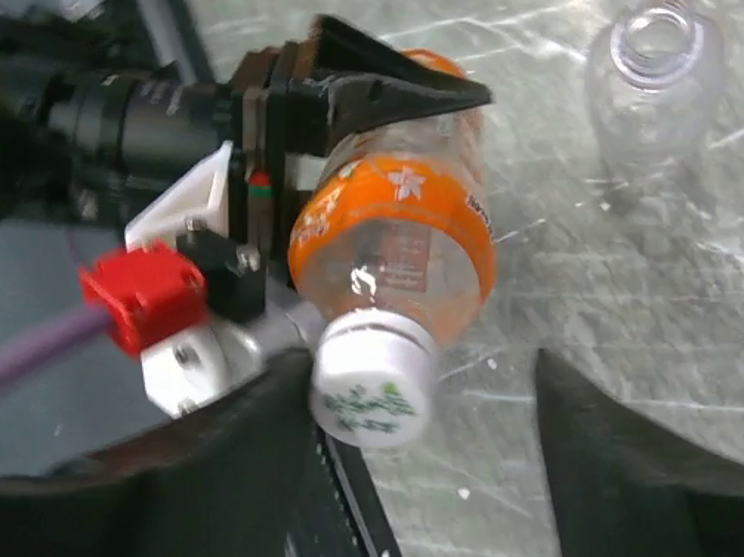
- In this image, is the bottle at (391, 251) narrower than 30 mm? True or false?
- False
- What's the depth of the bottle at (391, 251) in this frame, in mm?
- 153 mm
